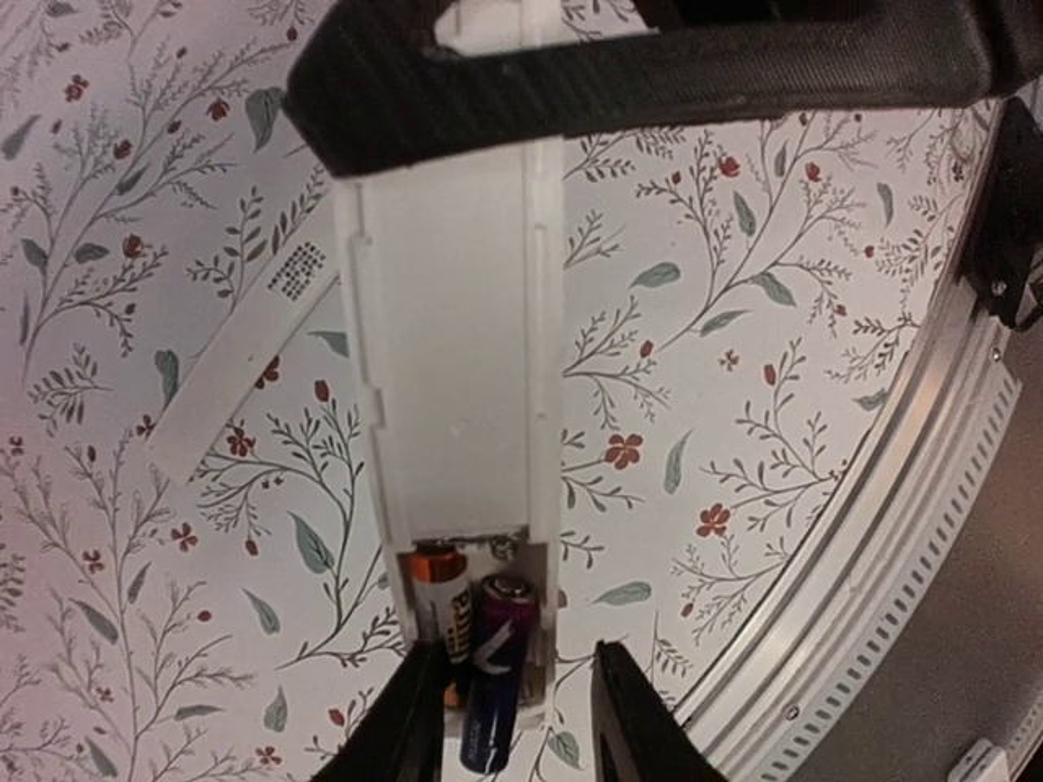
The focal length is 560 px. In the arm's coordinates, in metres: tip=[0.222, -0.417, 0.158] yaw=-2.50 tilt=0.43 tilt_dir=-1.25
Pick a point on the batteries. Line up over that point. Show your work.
Batteries: at (501, 652)
Spot straight below the gripper: (517, 667)
Error right in the picture ≈ -0.003 m
Error up in the picture ≈ 0.003 m
Picture right, in the arm's axes = (cos(yaw), sin(yaw)) = (cos(-2.50), sin(-2.50)) = (-0.801, -0.598)
Picture up, in the arm's axes = (-sin(yaw), cos(yaw)) = (0.598, -0.801)
Move = error right × picture right + error up × picture up = -0.003 × (-0.801, -0.598) + 0.003 × (0.598, -0.801) = (0.004, -0.001) m
Target = tip + move = (0.222, -0.417) + (0.004, -0.001) = (0.226, -0.418) m
Distance to move = √(0.004² + (-0.001)²) = 0.004 m
Lined up before moving (within 0.02 m)? 0.004 < 0.02, so yes
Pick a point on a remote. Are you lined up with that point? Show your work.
Remote: at (458, 326)
Spot straight below the gripper: (517, 667)
Error right in the picture ≈ -0.010 m
Error up in the picture ≈ 0.060 m
Picture right, in the arm's axes = (cos(yaw), sin(yaw)) = (cos(-2.50), sin(-2.50)) = (-0.801, -0.598)
Picture up, in the arm's axes = (-sin(yaw), cos(yaw)) = (0.598, -0.801)
Move = error right × picture right + error up × picture up = -0.010 × (-0.801, -0.598) + 0.060 × (0.598, -0.801) = (0.044, -0.042) m
Target = tip + move = (0.222, -0.417) + (0.044, -0.042) = (0.266, -0.459) m
Distance to move = √(0.044² + (-0.042)²) = 0.061 m
Lined up (within 0.02 m)? 0.061 ≥ 0.02, so no
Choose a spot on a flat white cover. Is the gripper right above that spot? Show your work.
Flat white cover: at (246, 367)
Spot straight below the gripper: (517, 667)
Error right in the picture ≈ -0.101 m
Error up in the picture ≈ 0.055 m
Picture right, in the arm's axes = (cos(yaw), sin(yaw)) = (cos(-2.50), sin(-2.50)) = (-0.801, -0.598)
Picture up, in the arm's axes = (-sin(yaw), cos(yaw)) = (0.598, -0.801)
Move = error right × picture right + error up × picture up = -0.101 × (-0.801, -0.598) + 0.055 × (0.598, -0.801) = (0.114, 0.016) m
Target = tip + move = (0.222, -0.417) + (0.114, 0.016) = (0.336, -0.401) m
Distance to move = √(0.114² + 0.016²) = 0.115 m
Lined up (within 0.02 m)? 0.115 ≥ 0.02, so no
